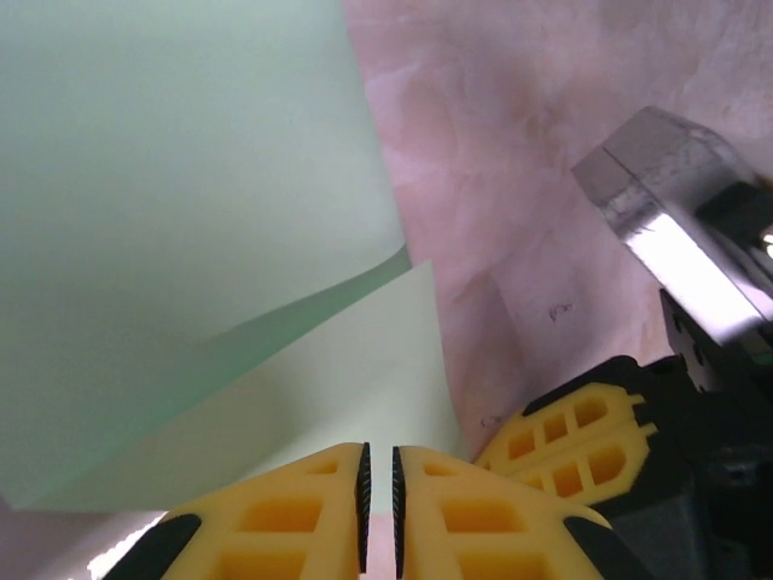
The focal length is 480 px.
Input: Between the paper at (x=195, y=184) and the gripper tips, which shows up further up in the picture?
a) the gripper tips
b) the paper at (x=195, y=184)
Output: b) the paper at (x=195, y=184)
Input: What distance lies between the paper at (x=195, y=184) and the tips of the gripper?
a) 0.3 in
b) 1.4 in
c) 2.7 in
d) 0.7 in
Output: c) 2.7 in
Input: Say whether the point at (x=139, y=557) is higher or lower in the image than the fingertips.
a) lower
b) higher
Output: a) lower
